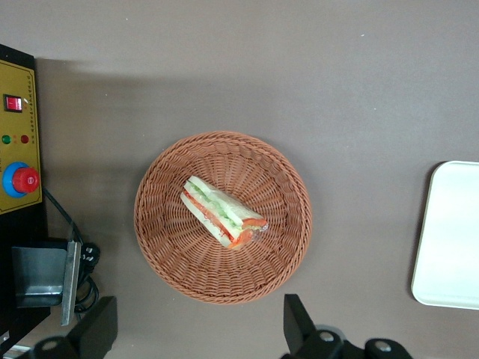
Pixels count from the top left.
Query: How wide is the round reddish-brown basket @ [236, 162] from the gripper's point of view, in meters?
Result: About 0.289 meters.
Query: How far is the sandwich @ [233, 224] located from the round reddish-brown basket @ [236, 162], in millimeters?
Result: 133 millimeters
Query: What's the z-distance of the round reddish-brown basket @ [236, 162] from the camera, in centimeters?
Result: The round reddish-brown basket @ [236, 162] sits about 49.9 centimeters away.
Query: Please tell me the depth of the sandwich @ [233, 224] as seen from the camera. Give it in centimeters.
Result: Estimated at 40.3 centimeters.
